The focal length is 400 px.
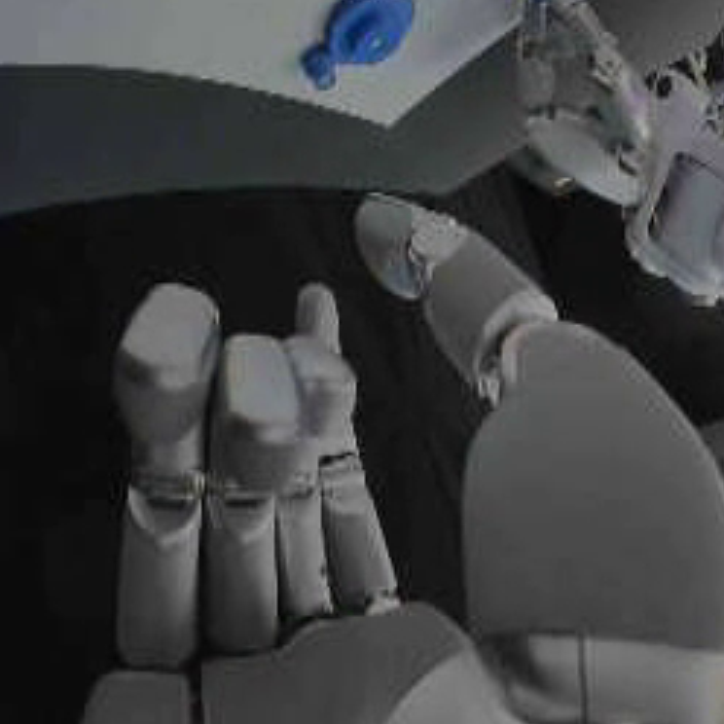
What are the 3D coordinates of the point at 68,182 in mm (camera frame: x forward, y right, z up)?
(224, -207, 101)

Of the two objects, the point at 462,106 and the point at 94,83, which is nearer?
the point at 94,83

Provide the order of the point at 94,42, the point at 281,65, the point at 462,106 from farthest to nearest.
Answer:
the point at 462,106 → the point at 281,65 → the point at 94,42

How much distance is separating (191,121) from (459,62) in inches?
9.84

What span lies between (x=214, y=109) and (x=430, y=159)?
0.413 meters

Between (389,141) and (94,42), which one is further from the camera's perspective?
(389,141)

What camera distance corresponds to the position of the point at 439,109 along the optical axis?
1.400ft

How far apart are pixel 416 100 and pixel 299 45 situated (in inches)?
7.24

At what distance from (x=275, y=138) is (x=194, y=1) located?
0.558 ft

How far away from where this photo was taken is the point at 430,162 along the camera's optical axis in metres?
0.605

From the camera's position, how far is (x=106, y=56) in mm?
162

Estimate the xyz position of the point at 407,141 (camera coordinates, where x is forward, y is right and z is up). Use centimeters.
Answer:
(48.1, 5.6, 23.0)

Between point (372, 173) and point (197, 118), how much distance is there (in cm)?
31.9

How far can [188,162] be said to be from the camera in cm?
29.2

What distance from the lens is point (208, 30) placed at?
0.184 m

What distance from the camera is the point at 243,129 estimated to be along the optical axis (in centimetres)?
29.4

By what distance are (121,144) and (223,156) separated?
3.90 inches

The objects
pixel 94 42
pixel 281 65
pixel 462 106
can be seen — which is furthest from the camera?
pixel 462 106

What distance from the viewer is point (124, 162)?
0.807ft

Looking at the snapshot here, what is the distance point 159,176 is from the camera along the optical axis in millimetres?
286

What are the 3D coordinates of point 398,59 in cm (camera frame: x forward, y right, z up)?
(29.4, 2.7, 20.3)

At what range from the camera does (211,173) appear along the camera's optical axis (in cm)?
32.9
